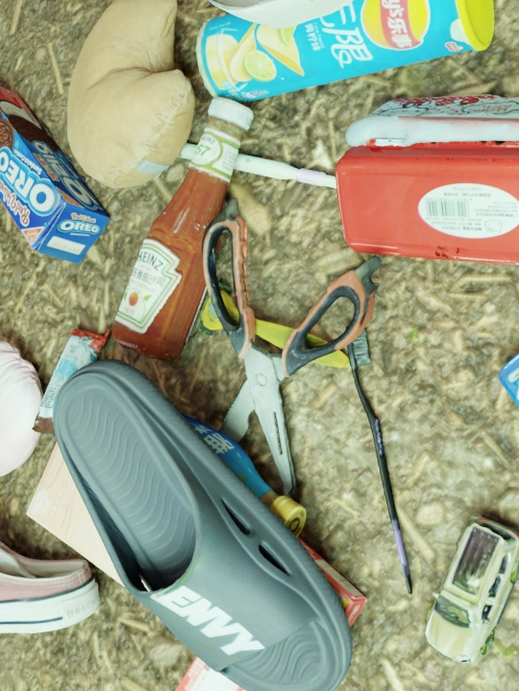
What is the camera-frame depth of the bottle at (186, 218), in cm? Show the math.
Edges: (234, 101), (141, 354)
Physical size parallel to the image plane ≈ 21.1 cm
Size in pixels = √((234 - 141)² + (354 - 101)²) = 270 px
Focal length ≈ 880 px
Distance = focal length × physical size / size in pixels = 880 × 21.1 / 270 = 68.8 cm
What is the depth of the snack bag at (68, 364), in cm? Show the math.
Edges: (92, 331), (41, 433)
Physical size parallel to the image plane ≈ 9.6 cm
Size in pixels = √((92 - 41)² + (433 - 331)²) = 114 px
Distance = focal length × physical size / size in pixels = 880 × 9.6 / 114 = 74.1 cm
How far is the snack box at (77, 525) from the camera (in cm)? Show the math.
Edges: (55, 445), (121, 583)
Physical size parallel to the image plane ≈ 12.2 cm
Size in pixels = √((121 - 55)² + (583 - 445)²) = 153 px
Distance = focal length × physical size / size in pixels = 880 × 12.2 / 153 = 70.2 cm
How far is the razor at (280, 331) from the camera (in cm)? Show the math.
Edges: (199, 313), (347, 358)
Physical size parallel to the image plane ≈ 11.6 cm
Size in pixels = √((347 - 199)² + (358 - 313)²) = 155 px
Distance = focal length × physical size / size in pixels = 880 × 11.6 / 155 = 65.9 cm
